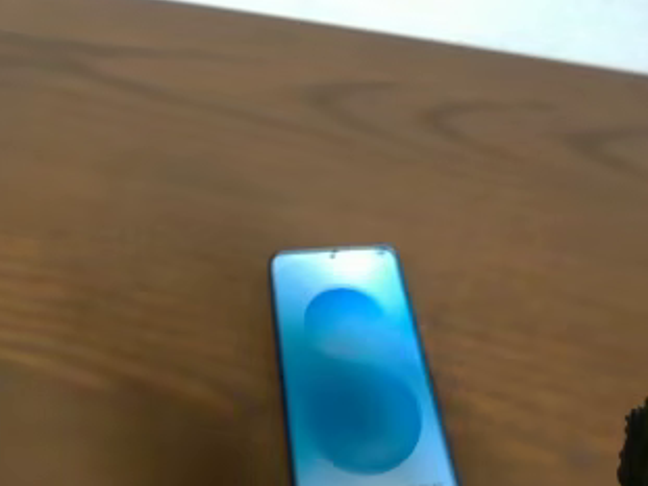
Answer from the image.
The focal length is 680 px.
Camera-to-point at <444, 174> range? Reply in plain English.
Approximately 459 millimeters.
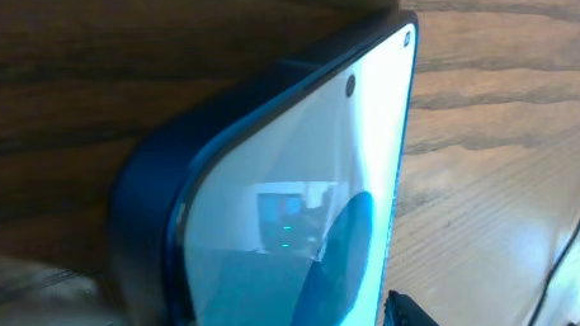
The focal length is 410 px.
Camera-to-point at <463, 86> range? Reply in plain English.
Approximately 120 millimeters.
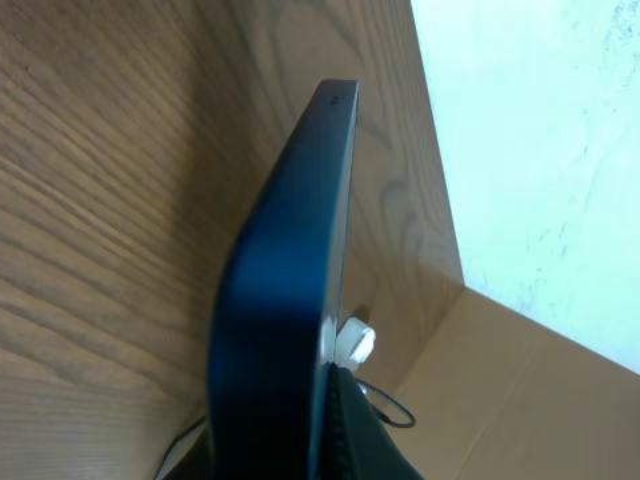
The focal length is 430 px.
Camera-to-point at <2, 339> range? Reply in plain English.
Approximately 199 millimeters.
